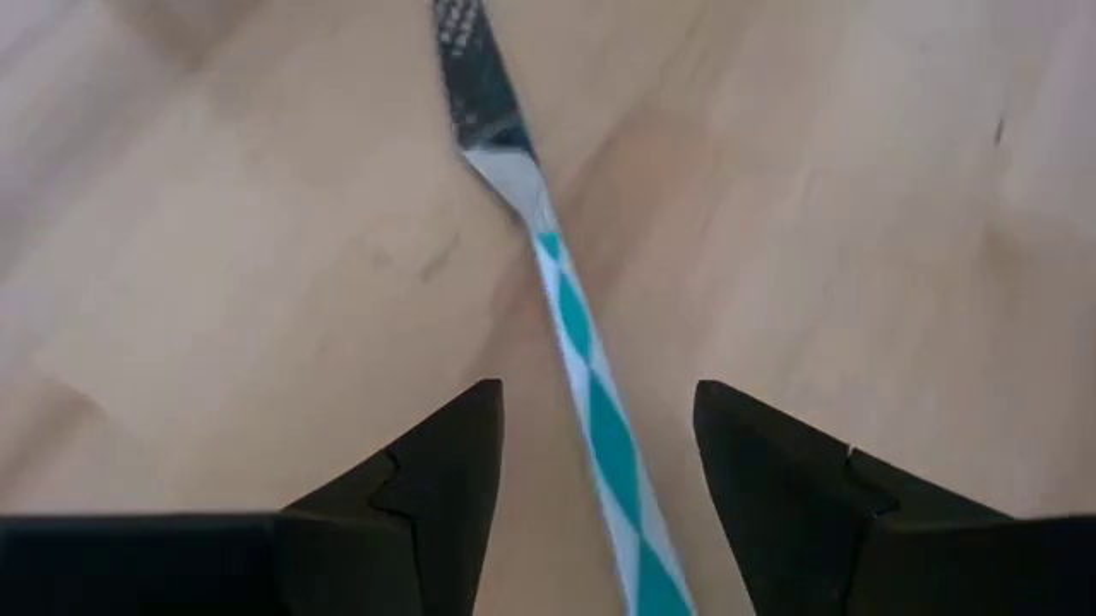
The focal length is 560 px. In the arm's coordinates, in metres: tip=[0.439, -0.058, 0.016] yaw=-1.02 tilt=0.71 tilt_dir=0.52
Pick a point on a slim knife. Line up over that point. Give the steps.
Slim knife: at (574, 325)
Spot straight below the gripper: (597, 420)
Error right in the image ≈ -0.004 m
Error up in the image ≈ 0.021 m
Image right, in the arm's axes = (cos(yaw), sin(yaw)) = (cos(-1.02), sin(-1.02)) = (0.523, -0.852)
Image up, in the arm's axes = (-sin(yaw), cos(yaw)) = (0.852, 0.523)
Move = error right × image right + error up × image up = -0.004 × (0.523, -0.852) + 0.021 × (0.852, 0.523) = (0.016, 0.014) m
New position = tip + move = (0.439, -0.058) + (0.016, 0.014) = (0.455, -0.044) m
Distance to move = √(0.016² + 0.014²) = 0.021 m
Lined up before the move (within 0.02 m)? 0.021 ≥ 0.02, so no
